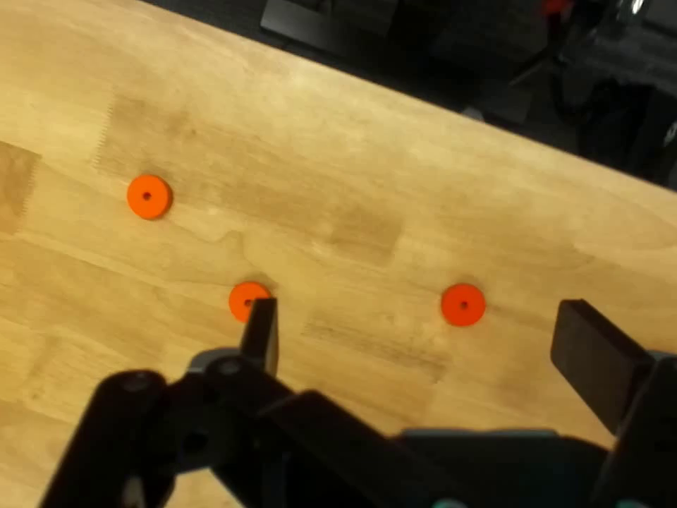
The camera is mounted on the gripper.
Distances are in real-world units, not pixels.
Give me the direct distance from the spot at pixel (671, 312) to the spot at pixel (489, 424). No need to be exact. 7 in.
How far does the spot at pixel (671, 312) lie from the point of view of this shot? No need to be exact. 18 in.
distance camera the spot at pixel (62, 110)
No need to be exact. 17 in.
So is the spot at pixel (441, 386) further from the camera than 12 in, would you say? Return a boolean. True
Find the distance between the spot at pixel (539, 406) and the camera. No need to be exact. 19 in.
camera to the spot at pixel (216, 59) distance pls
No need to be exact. 17 in.
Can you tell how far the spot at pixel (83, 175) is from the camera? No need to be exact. 17 in.
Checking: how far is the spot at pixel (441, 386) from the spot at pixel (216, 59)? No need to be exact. 14 in.
